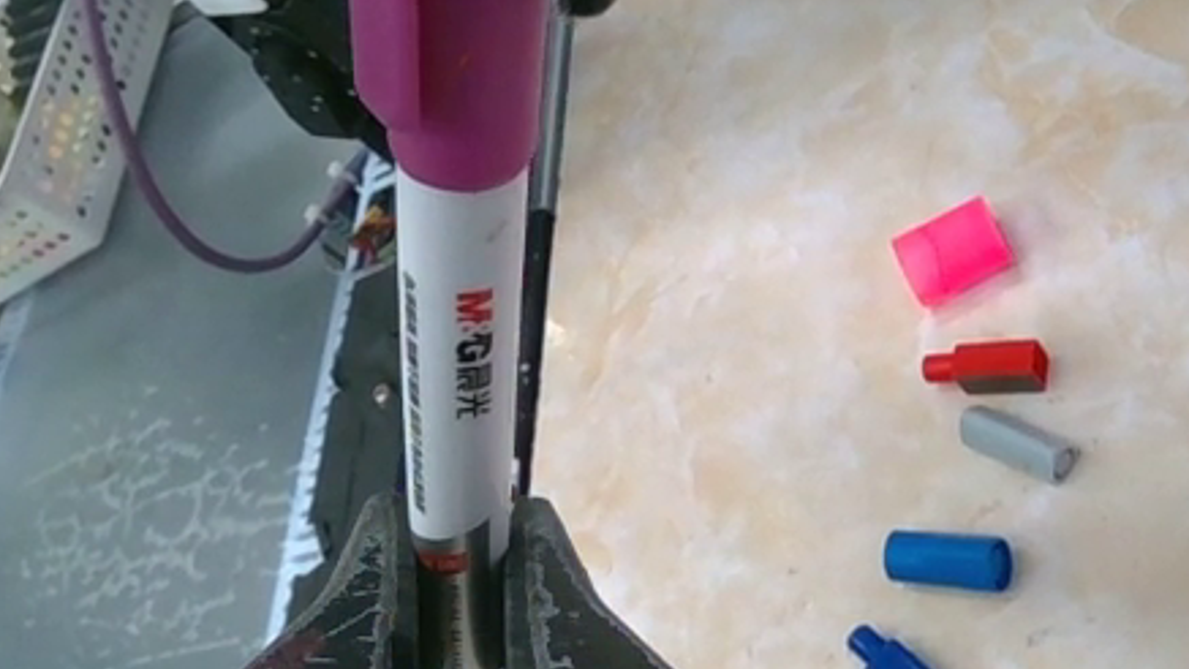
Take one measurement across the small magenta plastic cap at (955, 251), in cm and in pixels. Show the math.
True size: about 3.1 cm
Edges: (905, 277), (1000, 229)
Size in pixels = sqrt((1000 - 905)^2 + (277 - 229)^2) = 106 px
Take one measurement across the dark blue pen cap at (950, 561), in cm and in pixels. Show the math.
True size: about 3.2 cm
Edges: (884, 557), (1009, 566)
Size in pixels = sqrt((1009 - 884)^2 + (566 - 557)^2) = 125 px
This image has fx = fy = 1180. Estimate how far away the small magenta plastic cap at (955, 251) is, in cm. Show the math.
Distance = focal length * true size / size in pixels = 1180 * 3.1 / 106 = 34.5 cm
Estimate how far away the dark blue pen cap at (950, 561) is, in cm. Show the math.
Distance = focal length * true size / size in pixels = 1180 * 3.2 / 125 = 30.2 cm
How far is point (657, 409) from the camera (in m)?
0.428
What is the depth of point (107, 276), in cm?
77.4
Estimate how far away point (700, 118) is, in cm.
48.7
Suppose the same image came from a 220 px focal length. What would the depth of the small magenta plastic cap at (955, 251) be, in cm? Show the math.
Distance = focal length * true size / size in pixels = 220 * 3.1 / 106 = 6.4 cm
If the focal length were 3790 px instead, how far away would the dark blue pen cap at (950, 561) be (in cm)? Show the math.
Distance = focal length * true size / size in pixels = 3790 * 3.2 / 125 = 97.0 cm
